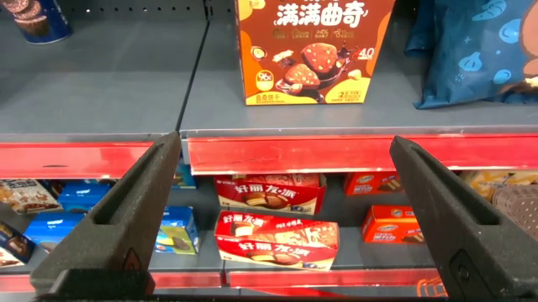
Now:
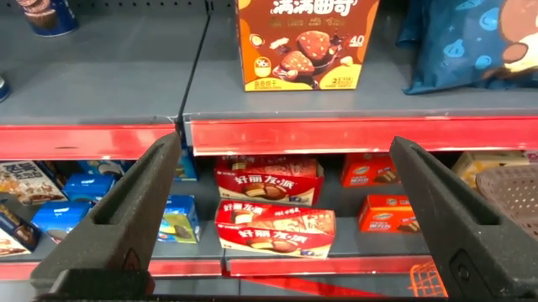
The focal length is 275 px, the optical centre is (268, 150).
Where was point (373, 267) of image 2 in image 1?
[377, 279]
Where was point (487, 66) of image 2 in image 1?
[507, 81]
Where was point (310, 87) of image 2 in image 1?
[315, 101]
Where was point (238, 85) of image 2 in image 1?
[238, 97]
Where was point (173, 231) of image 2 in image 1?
[171, 242]
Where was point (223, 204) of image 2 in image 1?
[222, 215]
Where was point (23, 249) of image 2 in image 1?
[17, 261]
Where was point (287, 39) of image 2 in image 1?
[291, 52]
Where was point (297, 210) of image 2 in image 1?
[299, 222]
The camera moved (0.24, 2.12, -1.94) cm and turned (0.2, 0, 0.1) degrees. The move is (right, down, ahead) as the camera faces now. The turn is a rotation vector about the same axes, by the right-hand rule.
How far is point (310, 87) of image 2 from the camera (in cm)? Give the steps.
In image 1: (315, 101)
Lens distortion: small
Corrected for the turn = (315, 101) rotated by (-0.2, 0, -0.1) degrees = (315, 102)
Disparity in y = 102 - 87 = 15 px
Pixels from centre = 102 - 150 = -48 px
Depth = (focal length · move down - pixels from centre · move ahead) / disparity = (275 · 2.12 - (-48) · (-1.94)) / 15 = (583 - 93.12) / 15 = 489.88 / 15 = 32.7 cm
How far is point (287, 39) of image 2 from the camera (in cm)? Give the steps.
In image 1: (291, 52)
Lens distortion: small
Corrected for the turn = (291, 52) rotated by (-0.2, 0, -0.1) degrees = (291, 53)
Disparity in y = 53 - 39 = 14 px
Pixels from centre = 53 - 150 = -97 px
Depth = (focal length · move down - pixels from centre · move ahead) / disparity = (275 · 2.12 - (-97) · (-1.94)) / 14 = (583 - 188.18) / 14 = 394.82 / 14 = 28.2 cm
